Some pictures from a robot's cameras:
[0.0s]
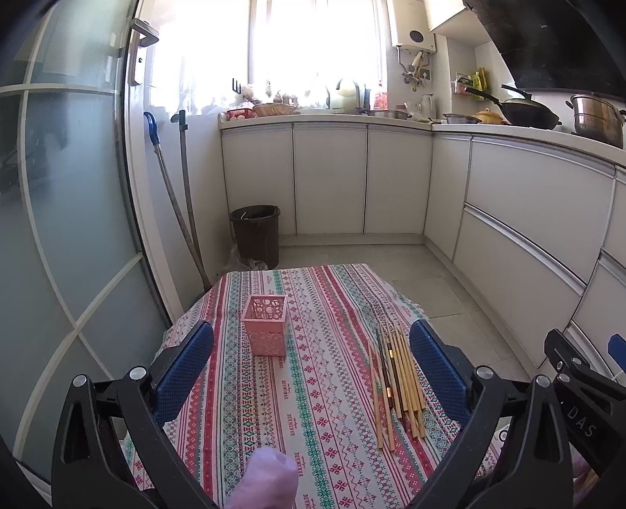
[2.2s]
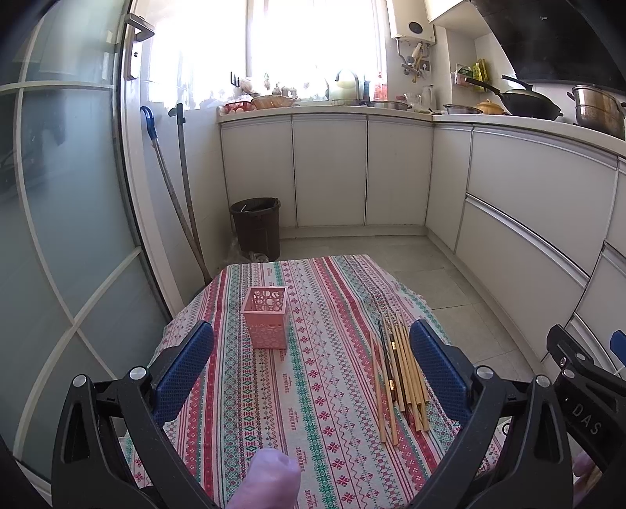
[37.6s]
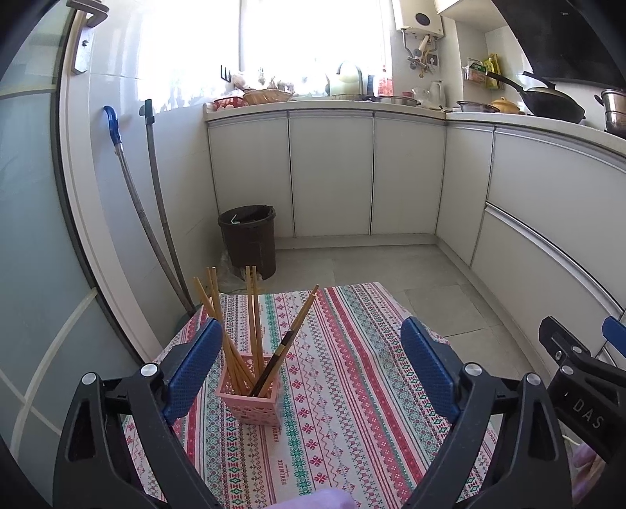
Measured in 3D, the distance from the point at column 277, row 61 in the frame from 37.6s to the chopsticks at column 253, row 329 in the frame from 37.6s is 1802 mm.
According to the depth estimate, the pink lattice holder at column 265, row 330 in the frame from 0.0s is 403 mm from the camera.
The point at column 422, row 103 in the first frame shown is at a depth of 1415 mm.
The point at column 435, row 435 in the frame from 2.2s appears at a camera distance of 252 mm.
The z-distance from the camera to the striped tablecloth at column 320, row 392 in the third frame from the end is 363 mm.
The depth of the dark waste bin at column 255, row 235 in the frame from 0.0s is 1117 mm.
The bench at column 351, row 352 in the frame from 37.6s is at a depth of 408 mm.
